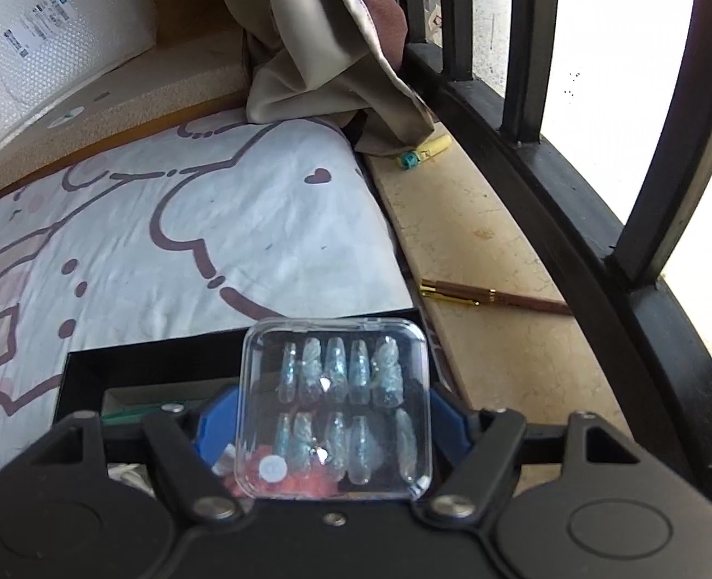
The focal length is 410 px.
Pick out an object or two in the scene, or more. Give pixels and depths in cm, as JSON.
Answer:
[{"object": "ledge", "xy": [466, 238], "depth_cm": 38.3}, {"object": "black box", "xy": [79, 375], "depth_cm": 18.9}, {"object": "pen", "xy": [493, 297], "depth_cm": 32.9}]

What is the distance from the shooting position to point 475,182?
16.97 inches

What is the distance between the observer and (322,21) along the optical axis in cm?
34.6

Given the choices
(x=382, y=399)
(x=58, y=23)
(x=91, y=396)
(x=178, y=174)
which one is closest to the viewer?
(x=382, y=399)

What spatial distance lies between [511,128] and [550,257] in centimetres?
10.7

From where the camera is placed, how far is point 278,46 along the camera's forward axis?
18.87 inches

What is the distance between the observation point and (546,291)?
332 mm

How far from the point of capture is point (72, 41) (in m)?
0.470

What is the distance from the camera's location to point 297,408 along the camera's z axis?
4.91 inches

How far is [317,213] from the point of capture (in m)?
0.342

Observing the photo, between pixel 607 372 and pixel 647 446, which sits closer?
pixel 647 446

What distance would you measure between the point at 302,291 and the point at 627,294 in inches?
8.53

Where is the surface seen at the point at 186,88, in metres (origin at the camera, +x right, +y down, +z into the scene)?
(-0.211, -0.254, 0.437)

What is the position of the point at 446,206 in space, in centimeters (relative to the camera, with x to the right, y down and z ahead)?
(9.5, -8.6, 41.3)

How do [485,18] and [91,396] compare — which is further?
[485,18]

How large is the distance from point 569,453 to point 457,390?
23.0 centimetres

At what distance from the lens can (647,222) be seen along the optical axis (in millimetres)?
168

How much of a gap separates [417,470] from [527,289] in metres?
0.261
